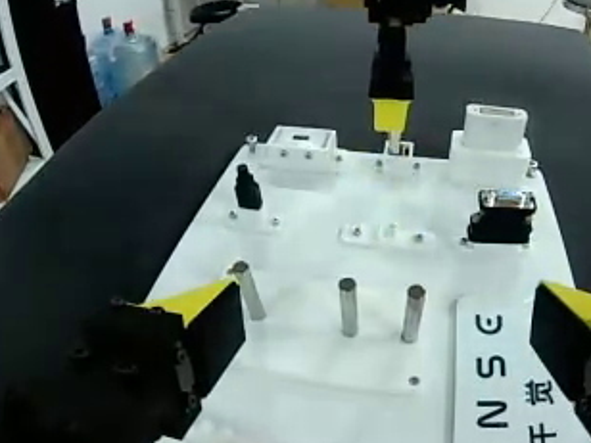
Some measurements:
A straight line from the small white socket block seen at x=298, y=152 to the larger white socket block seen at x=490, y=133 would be 144 millimeters long.
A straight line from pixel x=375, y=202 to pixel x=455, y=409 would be 156 millimeters long.
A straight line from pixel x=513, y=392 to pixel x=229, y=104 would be 383 millimeters long.
